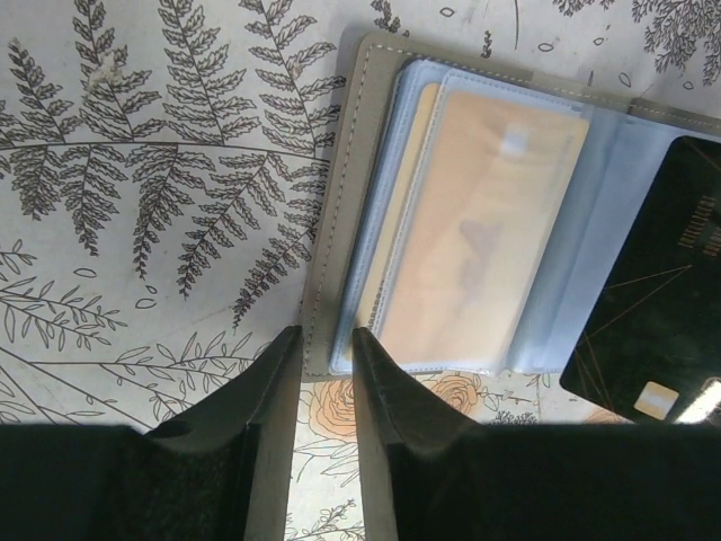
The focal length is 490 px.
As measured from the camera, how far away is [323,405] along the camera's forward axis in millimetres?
166

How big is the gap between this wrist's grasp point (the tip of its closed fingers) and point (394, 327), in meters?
0.023

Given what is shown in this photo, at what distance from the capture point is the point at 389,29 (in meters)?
0.128

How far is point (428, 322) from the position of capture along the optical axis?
0.161m

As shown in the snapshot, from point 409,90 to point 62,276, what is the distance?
0.100m

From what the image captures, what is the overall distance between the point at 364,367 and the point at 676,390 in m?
0.101

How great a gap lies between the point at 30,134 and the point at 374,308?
0.100 meters

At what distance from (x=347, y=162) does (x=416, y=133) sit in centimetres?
2.0

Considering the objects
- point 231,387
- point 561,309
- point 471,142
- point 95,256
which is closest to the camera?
point 231,387

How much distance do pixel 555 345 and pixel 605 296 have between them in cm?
3.8

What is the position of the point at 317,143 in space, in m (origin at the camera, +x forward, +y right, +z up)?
(0.131, -0.012, 0.034)

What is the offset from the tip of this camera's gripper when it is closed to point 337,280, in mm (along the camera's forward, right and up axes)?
(0, 3, 17)

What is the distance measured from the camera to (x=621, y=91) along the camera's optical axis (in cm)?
17.0

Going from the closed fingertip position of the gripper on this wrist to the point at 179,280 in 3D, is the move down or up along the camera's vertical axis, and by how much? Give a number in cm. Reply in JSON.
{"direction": "up", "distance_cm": 1.8}

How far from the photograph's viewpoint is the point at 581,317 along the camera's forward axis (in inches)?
7.26

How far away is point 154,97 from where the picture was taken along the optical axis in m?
0.110

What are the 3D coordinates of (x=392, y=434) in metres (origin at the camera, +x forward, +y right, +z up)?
(0.072, 0.005, -0.024)

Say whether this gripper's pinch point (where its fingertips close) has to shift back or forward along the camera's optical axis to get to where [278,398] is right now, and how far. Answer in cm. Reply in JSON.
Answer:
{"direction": "back", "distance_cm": 5.5}

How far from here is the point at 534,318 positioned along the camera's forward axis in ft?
0.588

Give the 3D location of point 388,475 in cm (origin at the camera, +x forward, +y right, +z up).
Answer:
(6.7, 0.4, -2.8)

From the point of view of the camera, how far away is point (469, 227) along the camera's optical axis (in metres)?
0.151

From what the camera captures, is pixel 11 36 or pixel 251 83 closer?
pixel 11 36

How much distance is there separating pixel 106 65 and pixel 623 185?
158mm

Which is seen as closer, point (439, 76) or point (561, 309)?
point (439, 76)

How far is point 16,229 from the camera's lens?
108 millimetres

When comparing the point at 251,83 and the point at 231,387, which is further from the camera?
the point at 251,83

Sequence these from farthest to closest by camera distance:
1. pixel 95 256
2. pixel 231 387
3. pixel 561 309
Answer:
pixel 561 309 → pixel 95 256 → pixel 231 387
